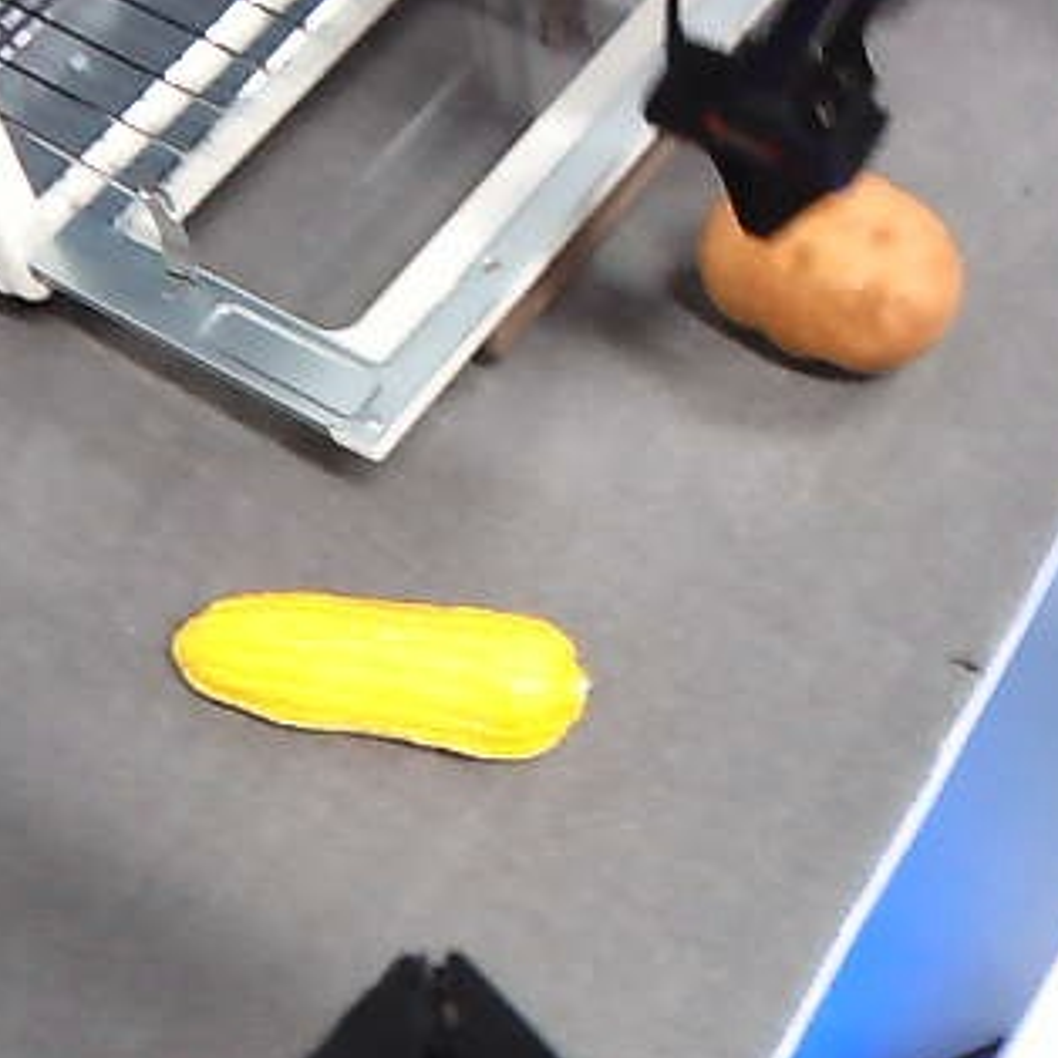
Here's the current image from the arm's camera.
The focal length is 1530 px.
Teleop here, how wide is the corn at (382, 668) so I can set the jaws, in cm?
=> Something like 4.2 cm.
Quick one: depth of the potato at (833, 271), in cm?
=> Looks like 51.2 cm.
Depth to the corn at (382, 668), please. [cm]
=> Approximately 47.0 cm.
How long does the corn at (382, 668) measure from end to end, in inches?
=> around 5.4 in
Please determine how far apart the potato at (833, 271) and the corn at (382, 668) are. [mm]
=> About 205 mm apart.
